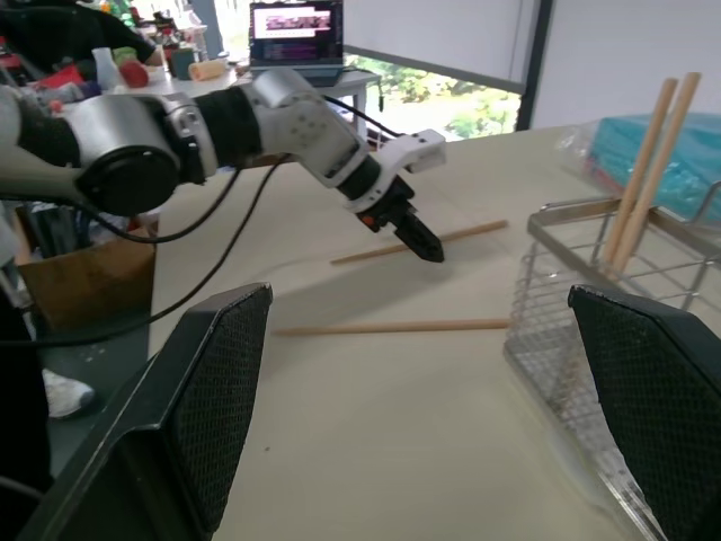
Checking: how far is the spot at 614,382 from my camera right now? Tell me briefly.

8.2 centimeters or so.

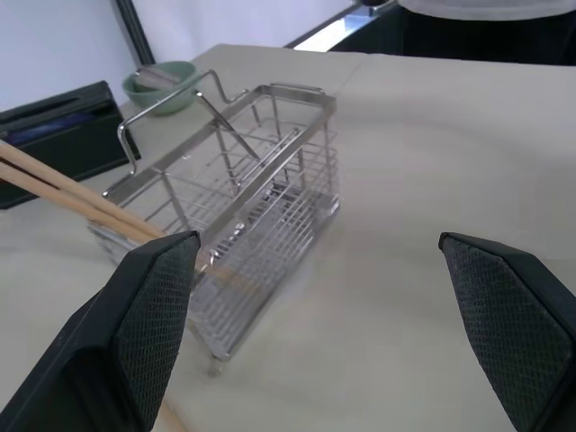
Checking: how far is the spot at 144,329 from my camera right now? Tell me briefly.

6.6 centimeters or so.

